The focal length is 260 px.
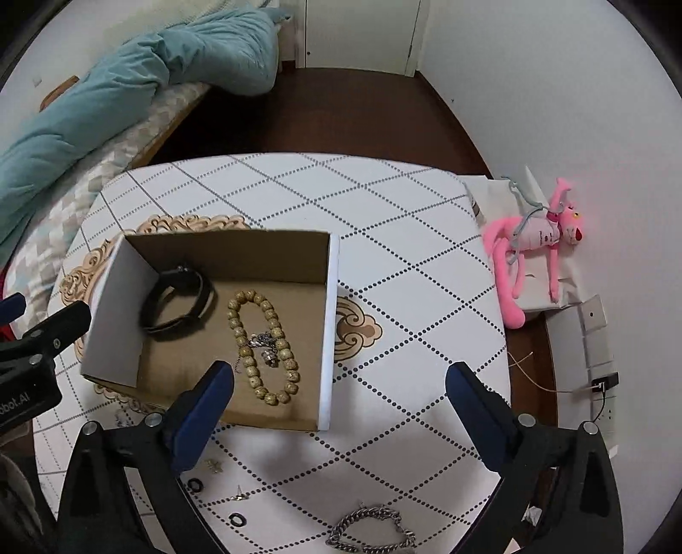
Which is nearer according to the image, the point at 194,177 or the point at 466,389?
the point at 466,389

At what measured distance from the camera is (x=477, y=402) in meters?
0.075

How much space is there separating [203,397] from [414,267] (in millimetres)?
211

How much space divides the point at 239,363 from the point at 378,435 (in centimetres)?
12.2

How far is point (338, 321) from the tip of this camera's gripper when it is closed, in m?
0.087

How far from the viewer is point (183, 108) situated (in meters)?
0.483

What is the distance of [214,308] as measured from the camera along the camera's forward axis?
0.209 m

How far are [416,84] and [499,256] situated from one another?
1763mm

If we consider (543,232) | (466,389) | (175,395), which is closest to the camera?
(466,389)

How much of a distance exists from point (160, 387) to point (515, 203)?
2.918ft

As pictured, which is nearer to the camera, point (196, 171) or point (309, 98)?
point (196, 171)

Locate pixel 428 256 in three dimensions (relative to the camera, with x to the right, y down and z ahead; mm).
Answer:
(88, -33, 248)

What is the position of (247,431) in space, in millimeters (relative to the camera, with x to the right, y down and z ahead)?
(-71, 109, 172)

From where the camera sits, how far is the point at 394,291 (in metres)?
0.230

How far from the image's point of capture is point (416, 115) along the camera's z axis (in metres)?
1.208

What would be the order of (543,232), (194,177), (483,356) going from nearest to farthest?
(483,356), (194,177), (543,232)

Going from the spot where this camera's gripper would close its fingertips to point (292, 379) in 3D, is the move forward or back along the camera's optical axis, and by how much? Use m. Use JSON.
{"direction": "forward", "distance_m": 0.059}

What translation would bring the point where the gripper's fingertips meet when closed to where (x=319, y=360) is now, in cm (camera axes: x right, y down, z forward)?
(-1.7, 1.8, 6.9)

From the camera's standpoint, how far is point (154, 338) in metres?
0.193

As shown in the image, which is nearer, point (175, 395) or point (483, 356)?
point (175, 395)

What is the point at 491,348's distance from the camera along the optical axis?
211 mm

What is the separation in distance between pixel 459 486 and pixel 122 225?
46.3 cm

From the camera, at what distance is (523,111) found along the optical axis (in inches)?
22.85

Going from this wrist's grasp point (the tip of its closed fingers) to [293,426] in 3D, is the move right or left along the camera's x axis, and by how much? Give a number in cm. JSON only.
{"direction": "left", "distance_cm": 2.7}

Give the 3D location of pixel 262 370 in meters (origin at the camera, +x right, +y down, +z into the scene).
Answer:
(-0.059, 0.063, 0.191)

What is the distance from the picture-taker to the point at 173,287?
20.6cm

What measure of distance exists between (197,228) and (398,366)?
241mm
